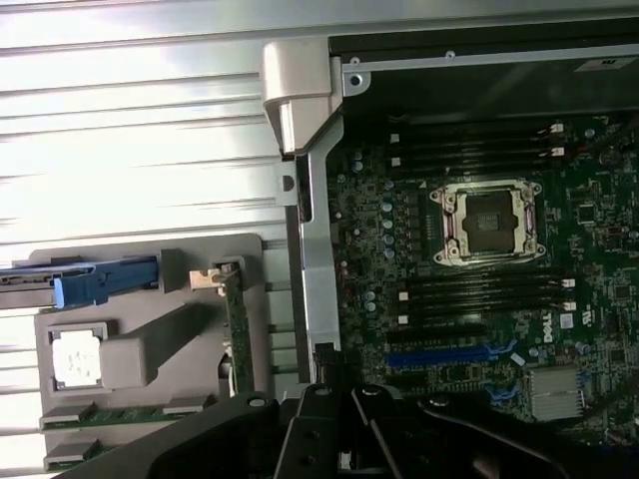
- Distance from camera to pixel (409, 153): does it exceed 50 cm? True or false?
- false
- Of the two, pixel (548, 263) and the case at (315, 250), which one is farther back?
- pixel (548, 263)
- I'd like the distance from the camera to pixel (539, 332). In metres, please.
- around 0.359 m
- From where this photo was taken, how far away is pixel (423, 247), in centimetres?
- around 35.5 cm
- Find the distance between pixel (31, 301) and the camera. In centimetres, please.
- around 21.7 cm
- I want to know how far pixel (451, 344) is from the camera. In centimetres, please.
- around 35.7 cm
